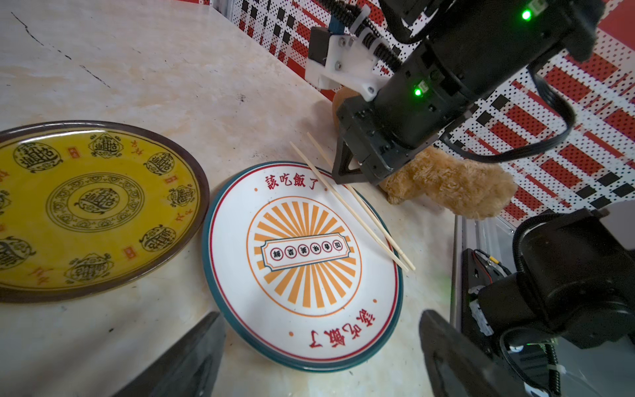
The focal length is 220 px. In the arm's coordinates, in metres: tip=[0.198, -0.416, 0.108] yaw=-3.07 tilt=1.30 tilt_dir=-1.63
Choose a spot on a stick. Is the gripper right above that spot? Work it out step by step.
Stick: pixel (327, 185)
Where the gripper would land: (264, 371)
Offset right in the image ≈ 0.043 m
Offset up in the image ≈ 0.178 m
Image right, in the arm's axes = (cos(yaw), sin(yaw)) = (cos(-3.07), sin(-3.07)) = (-0.997, -0.072)
Image up, in the arm's axes = (-sin(yaw), cos(yaw)) = (0.072, -0.997)
Move = offset right × image right + offset up × image up = 0.043 × (-0.997, -0.072) + 0.178 × (0.072, -0.997) = (-0.030, -0.181) m
Target = tip + move = (0.198, -0.416) + (-0.030, -0.181) = (0.168, -0.597) m
Length of the move = √((-0.030)² + (-0.181)²) = 0.183 m
Lined up (within 0.02 m)? 0.183 ≥ 0.02, so no
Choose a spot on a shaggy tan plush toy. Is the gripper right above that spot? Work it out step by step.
Shaggy tan plush toy: pixel (473, 188)
Where the gripper would land: (264, 371)
Offset right in the image ≈ 0.193 m
Offset up in the image ≈ 0.161 m
Image right, in the arm's axes = (cos(yaw), sin(yaw)) = (cos(-3.07), sin(-3.07)) = (-0.997, -0.072)
Image up, in the arm's axes = (-sin(yaw), cos(yaw)) = (0.072, -0.997)
Move = offset right × image right + offset up × image up = 0.193 × (-0.997, -0.072) + 0.161 × (0.072, -0.997) = (-0.181, -0.174) m
Target = tip + move = (0.198, -0.416) + (-0.181, -0.174) = (0.017, -0.590) m
Length of the move = √((-0.181)² + (-0.174)²) = 0.251 m
Lined up (within 0.02 m)? 0.251 ≥ 0.02, so no
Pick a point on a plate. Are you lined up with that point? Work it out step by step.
Plate: pixel (104, 191)
Where the gripper would land: (264, 371)
Offset right in the image ≈ -0.152 m
Offset up in the image ≈ 0.101 m
Image right, in the arm's axes = (cos(yaw), sin(yaw)) = (cos(-3.07), sin(-3.07)) = (-0.997, -0.072)
Image up, in the arm's axes = (-sin(yaw), cos(yaw)) = (0.072, -0.997)
Move = offset right × image right + offset up × image up = -0.152 × (-0.997, -0.072) + 0.101 × (0.072, -0.997) = (0.159, -0.090) m
Target = tip + move = (0.198, -0.416) + (0.159, -0.090) = (0.357, -0.506) m
Length of the move = √(0.159² + (-0.090)²) = 0.183 m
Lined up (within 0.02 m)? 0.183 ≥ 0.02, so no
